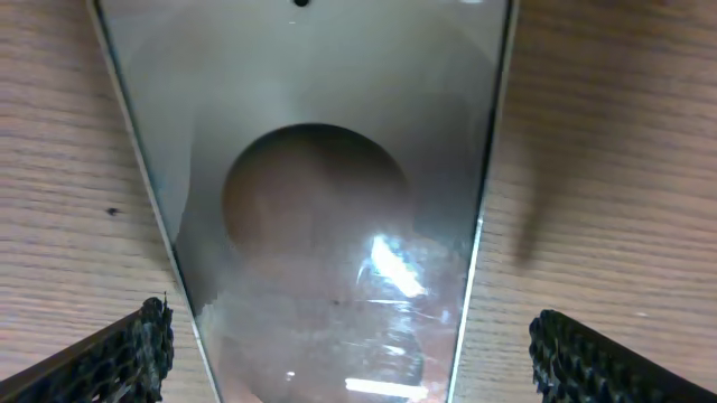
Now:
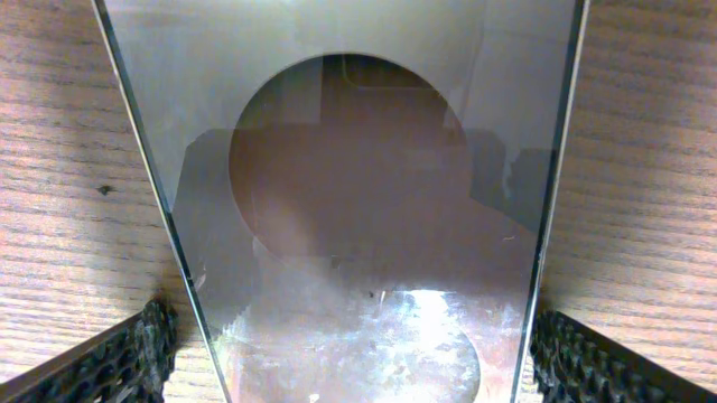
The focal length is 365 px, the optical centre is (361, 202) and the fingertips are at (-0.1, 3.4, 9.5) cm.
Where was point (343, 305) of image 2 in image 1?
[313, 310]
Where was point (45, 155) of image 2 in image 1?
[61, 182]
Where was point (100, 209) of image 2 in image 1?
[107, 227]
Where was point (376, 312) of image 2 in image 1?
[340, 316]
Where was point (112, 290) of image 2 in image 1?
[116, 292]
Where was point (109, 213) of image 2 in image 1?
[115, 230]
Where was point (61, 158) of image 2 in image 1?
[74, 185]
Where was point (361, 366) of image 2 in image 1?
[328, 358]
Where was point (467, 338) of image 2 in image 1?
[413, 337]
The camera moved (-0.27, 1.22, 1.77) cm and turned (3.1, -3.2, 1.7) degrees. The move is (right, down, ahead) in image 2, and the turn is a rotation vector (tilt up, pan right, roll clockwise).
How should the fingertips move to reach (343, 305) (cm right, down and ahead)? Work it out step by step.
Match in image 1: (313, 310)
Lens distortion: small
Without the rotation = (313, 310) rotated by (-3.1, 3.2, -1.7) degrees = (336, 332)
Disparity in y = 332 - 305 = 27 px
Pixels from centre = 332 - 202 = 130 px
Depth = (focal length * move down - pixels from centre * move ahead) / disparity = (365 * 1.22 - 130 * 1.77) / 27 = (445.3 - 230.1) / 27 = 215.2 / 27 = 8.0 cm
Right of the camera = (x - centre x) * depth / focal length = (343 - 361) * 8.0 / 365 = -0.4 cm
Down from the camera = (y - centre y) * depth / focal length = (305 - 202) * 8.0 / 365 = 2.3 cm
From the fingertips = (right, down, depth) - fingertips = (-0.4, 2.3, 8.0) - (-0.1, 3.4, 9.5) = (-0.3, -1.1, -1.5) cm
Between the fingers? maybe
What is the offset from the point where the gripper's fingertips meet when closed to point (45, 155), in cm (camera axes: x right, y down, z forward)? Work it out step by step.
Match in image 1: (61, 182)
Lens distortion: small
Without the rotation = (61, 182) rotated by (-3.1, 3.2, -1.7) degrees = (94, 210)
Disparity in y = 210 - 155 = 55 px
Pixels from centre = 210 - 202 = 8 px
Depth = (focal length * move down - pixels from centre * move ahead) / disparity = (365 * 1.22 - 8 * 1.77) / 55 = (445.3 - 14.16) / 55 = 431.14 / 55 = 7.8 cm
Right of the camera = (x - centre x) * depth / focal length = (45 - 361) * 7.8 / 365 = -6.8 cm
Down from the camera = (y - centre y) * depth / focal length = (155 - 202) * 7.8 / 365 = -1.0 cm
From the fingertips = (right, down, depth) - fingertips = (-6.8, -1.0, 7.8) - (-0.1, 3.4, 9.5) = (-6.7, -4.4, -1.7) cm
Between the fingers? no
